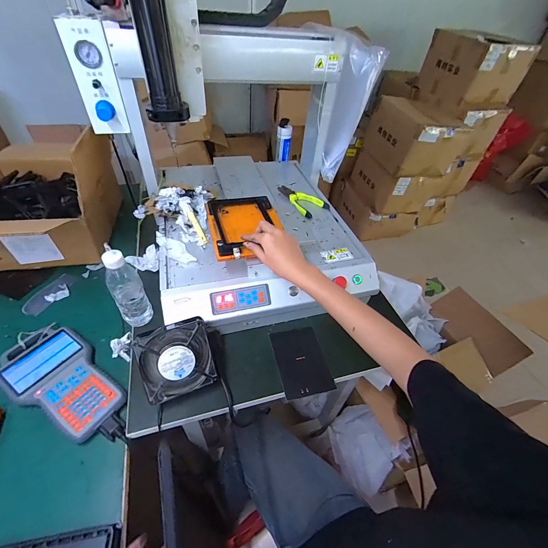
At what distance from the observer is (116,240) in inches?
32.09

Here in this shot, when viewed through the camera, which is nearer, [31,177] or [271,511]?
[271,511]

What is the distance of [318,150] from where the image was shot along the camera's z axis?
82.5cm

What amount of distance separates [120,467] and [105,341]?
0.25 meters

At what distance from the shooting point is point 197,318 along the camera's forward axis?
526 mm

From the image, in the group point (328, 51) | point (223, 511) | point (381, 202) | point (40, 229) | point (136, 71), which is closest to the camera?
point (40, 229)

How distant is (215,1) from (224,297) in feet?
6.96

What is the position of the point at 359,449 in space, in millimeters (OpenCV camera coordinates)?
(264, 542, 866)

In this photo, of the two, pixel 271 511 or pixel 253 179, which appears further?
pixel 253 179

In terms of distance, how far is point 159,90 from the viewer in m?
0.52

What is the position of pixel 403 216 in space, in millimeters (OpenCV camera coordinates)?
(917, -408, 1978)

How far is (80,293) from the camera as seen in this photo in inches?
26.81

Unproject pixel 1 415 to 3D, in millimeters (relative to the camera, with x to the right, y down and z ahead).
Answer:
(-466, 242, 479)

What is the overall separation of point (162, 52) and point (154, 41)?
0.02m

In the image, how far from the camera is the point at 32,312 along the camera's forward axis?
24.79 inches

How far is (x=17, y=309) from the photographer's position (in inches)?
24.93

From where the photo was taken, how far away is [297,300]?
57.8cm

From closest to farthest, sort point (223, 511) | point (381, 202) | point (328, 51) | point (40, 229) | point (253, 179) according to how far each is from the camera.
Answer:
point (40, 229) < point (328, 51) < point (253, 179) < point (223, 511) < point (381, 202)

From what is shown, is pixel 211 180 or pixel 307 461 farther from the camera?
pixel 211 180

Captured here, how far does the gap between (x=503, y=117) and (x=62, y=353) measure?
232.4 cm

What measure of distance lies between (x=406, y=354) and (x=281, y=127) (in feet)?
2.66

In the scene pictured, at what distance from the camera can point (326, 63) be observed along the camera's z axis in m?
0.67

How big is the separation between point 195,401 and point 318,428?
751mm
